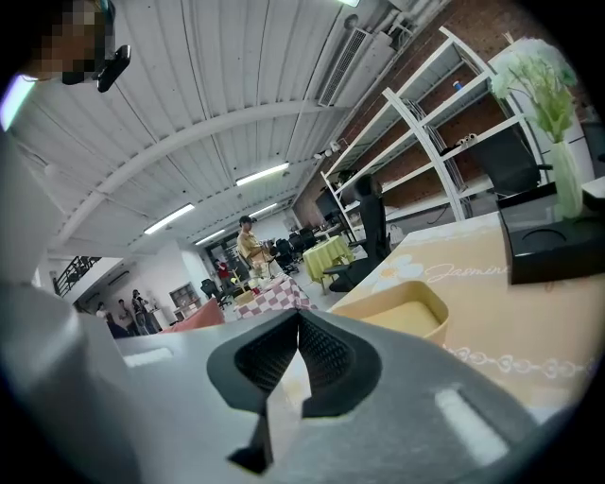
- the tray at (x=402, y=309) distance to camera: 0.19 m
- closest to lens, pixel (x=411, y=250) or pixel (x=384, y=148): Pixel (x=411, y=250)
